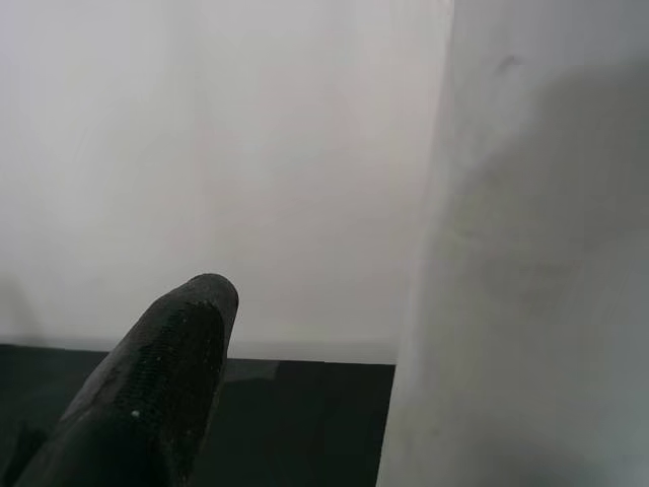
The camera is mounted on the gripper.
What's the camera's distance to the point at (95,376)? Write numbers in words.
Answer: seven centimetres
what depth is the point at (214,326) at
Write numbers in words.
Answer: eight centimetres
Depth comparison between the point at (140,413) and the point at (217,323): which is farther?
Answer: the point at (217,323)
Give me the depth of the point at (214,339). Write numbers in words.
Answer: eight centimetres
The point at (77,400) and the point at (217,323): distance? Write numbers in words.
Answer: three centimetres
